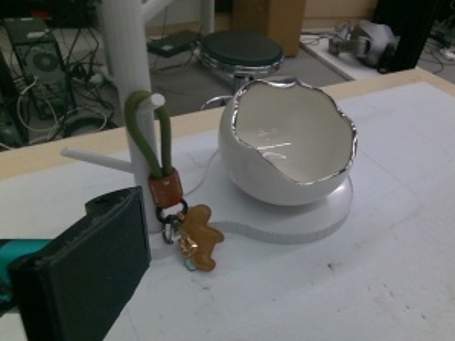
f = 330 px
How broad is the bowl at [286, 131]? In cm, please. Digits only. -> 13
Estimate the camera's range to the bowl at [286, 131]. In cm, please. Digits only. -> 37
